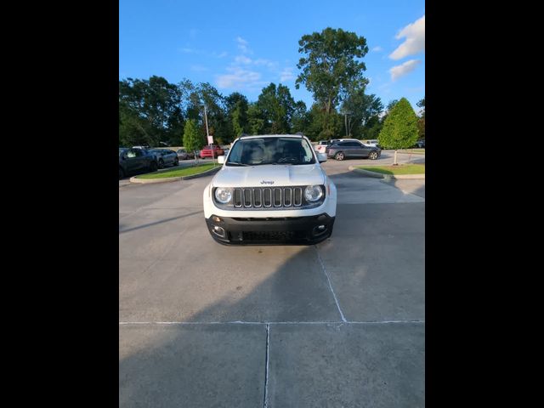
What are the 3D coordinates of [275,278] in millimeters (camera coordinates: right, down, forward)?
(48, 924, 3416)

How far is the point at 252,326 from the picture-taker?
254cm

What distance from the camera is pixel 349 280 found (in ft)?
10.9

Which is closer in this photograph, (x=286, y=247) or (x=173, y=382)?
(x=173, y=382)

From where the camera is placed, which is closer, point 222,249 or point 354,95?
point 222,249

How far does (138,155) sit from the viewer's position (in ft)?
56.2

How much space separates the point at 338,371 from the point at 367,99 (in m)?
64.8

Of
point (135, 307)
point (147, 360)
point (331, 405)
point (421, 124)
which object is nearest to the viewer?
point (331, 405)

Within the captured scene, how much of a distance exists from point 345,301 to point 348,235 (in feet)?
6.89

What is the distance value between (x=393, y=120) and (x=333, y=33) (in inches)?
1959

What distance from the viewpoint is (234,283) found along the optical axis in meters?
3.33

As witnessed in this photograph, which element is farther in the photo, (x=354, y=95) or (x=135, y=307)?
(x=354, y=95)

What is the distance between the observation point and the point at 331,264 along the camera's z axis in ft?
12.3

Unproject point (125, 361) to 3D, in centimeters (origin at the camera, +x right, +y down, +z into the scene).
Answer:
(-117, 126, 220)

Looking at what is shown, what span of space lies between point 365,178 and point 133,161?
1322 centimetres

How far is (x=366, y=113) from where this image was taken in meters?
61.6

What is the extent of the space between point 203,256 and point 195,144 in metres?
19.4

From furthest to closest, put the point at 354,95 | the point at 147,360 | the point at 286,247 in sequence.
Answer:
the point at 354,95
the point at 286,247
the point at 147,360

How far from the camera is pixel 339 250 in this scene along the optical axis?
4238 millimetres

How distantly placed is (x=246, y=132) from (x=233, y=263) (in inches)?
2464

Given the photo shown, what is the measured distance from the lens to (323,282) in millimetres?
3277

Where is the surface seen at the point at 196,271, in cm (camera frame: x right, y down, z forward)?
(-101, 91, 370)

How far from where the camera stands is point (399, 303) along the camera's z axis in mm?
2840
